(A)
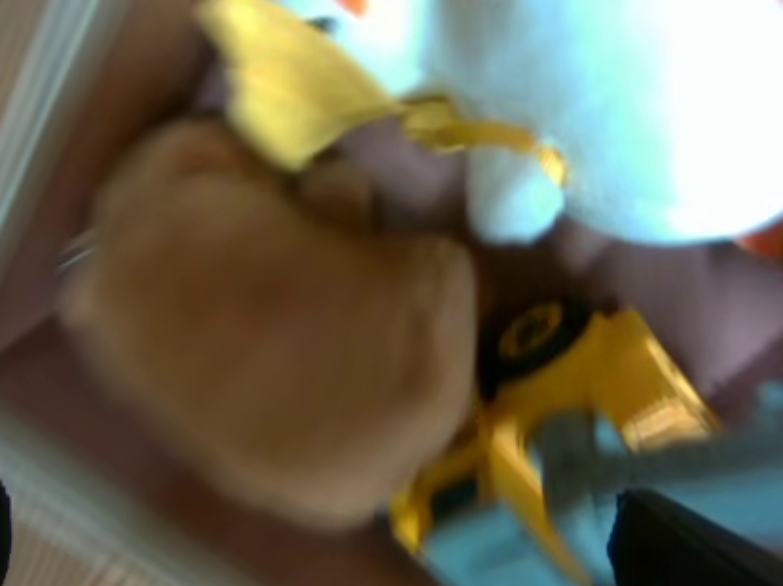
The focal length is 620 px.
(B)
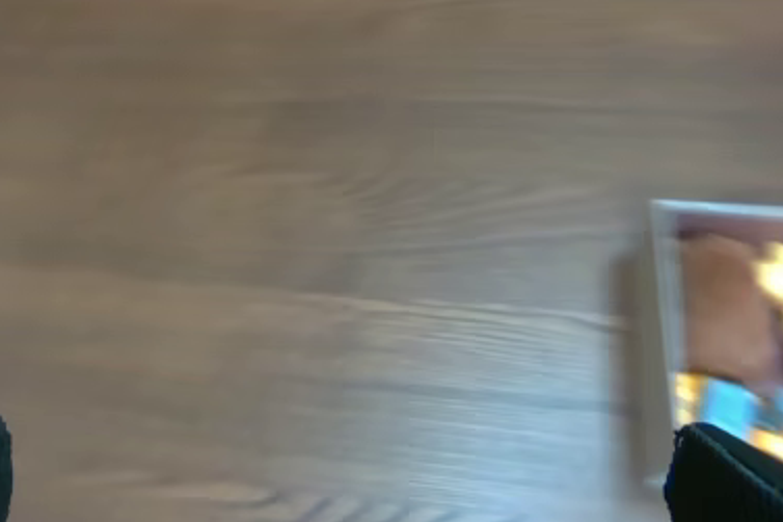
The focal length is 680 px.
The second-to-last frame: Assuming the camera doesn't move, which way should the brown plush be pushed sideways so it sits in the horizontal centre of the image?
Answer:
Right
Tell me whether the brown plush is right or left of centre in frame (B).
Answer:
Right
